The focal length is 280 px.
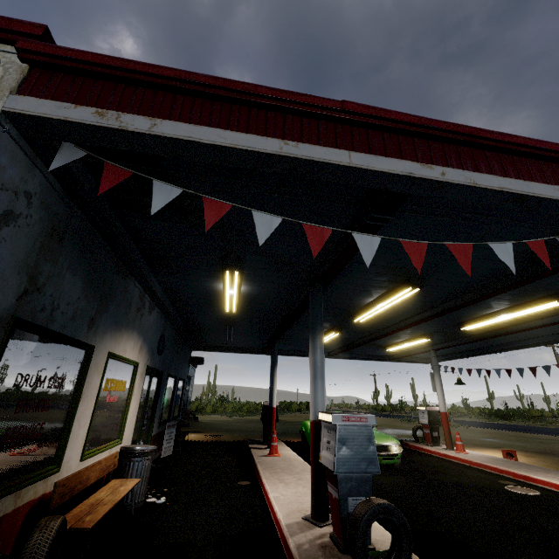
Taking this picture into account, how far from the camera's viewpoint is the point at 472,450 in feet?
40.5

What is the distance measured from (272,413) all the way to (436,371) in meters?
7.43

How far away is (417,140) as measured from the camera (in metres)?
3.05

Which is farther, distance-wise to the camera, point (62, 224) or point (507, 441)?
point (507, 441)

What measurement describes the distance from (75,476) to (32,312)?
2.43m

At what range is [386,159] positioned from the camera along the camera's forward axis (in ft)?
9.27

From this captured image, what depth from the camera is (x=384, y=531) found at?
400 centimetres

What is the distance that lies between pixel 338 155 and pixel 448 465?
11.1 meters

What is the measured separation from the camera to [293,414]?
44.8 metres

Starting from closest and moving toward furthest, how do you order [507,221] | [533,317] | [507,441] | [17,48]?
[17,48] → [507,221] → [533,317] → [507,441]

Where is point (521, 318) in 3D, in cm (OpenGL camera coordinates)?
(716, -115, -828)

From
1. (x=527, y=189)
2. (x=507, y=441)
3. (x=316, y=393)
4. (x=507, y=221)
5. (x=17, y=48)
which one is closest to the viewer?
(x=17, y=48)

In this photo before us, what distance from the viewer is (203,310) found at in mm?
8586

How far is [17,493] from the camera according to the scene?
288cm

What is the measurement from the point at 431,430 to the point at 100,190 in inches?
570

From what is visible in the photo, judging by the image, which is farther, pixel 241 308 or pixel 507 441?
pixel 507 441

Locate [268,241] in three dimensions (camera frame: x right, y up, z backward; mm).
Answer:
(-182, 632, -4648)

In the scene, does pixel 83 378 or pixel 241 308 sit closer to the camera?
pixel 83 378

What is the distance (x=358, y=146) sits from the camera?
2859 millimetres

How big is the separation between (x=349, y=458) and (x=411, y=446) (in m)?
11.2

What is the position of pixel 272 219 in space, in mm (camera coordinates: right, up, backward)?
(-64, 587, -2744)

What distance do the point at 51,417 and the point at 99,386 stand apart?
1.07m

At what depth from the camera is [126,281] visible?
5156 millimetres
